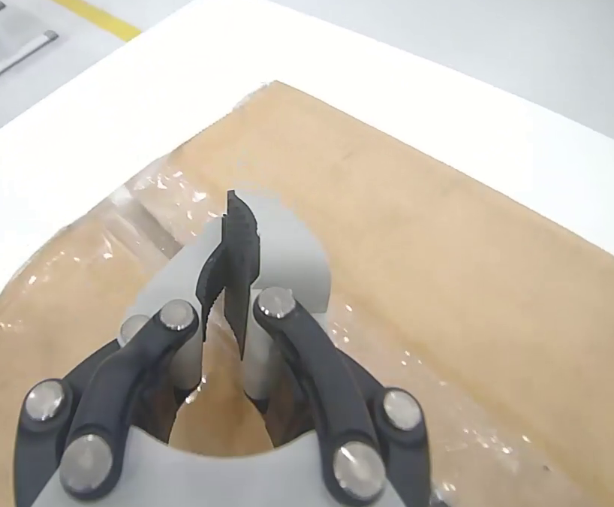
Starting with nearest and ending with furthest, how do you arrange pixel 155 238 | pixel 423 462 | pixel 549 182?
pixel 423 462, pixel 155 238, pixel 549 182

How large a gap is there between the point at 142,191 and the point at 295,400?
14.3 cm

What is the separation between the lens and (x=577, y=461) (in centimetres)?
12.8

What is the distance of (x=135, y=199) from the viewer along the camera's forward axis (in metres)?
0.176

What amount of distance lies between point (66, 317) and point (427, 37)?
1.645 metres

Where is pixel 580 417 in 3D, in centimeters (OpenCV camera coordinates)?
(9.0, 5.4, 13.4)

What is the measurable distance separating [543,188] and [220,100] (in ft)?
1.186

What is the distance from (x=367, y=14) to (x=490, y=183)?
1.466 meters

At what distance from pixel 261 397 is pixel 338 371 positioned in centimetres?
2.9

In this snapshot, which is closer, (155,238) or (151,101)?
(155,238)

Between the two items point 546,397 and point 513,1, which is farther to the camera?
point 513,1

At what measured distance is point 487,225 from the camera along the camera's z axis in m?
0.168

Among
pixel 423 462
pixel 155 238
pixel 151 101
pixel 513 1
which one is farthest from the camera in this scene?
pixel 513 1

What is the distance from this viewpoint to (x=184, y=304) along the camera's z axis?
8.4 centimetres

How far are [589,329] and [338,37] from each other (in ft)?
1.544

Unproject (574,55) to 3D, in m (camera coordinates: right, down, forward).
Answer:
(0.970, -0.711, 1.358)

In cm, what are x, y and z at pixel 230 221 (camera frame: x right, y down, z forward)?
(-2.5, -1.0, 11.4)

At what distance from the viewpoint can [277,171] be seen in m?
0.182

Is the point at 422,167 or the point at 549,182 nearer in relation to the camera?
the point at 422,167

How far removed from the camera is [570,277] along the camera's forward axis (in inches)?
6.18

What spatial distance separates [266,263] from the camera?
9.5cm

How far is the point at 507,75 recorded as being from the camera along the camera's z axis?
131.4 centimetres

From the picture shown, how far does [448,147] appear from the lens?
0.392m
